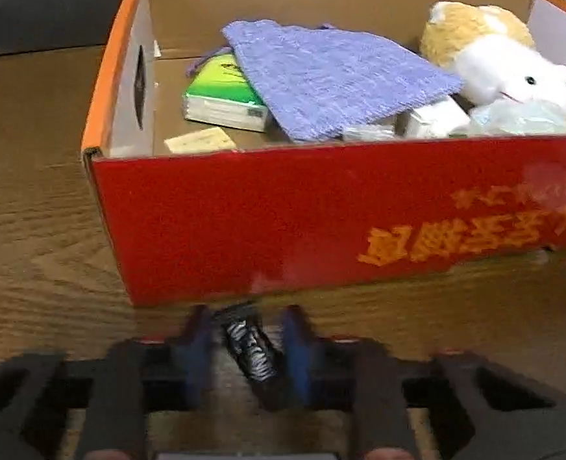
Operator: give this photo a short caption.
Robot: gripper near an open box of odds and ends
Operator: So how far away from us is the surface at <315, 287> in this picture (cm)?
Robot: approx. 18.3 cm
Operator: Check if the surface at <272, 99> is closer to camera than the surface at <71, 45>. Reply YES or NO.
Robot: YES
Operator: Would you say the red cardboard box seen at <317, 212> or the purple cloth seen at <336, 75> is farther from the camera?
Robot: the purple cloth
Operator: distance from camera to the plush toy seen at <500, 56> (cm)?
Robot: approx. 25.6 cm
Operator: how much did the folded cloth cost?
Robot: i can't tell the cloth's price from a photo.
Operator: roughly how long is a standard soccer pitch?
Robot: a standard soccer pitch is about 105 metres long.
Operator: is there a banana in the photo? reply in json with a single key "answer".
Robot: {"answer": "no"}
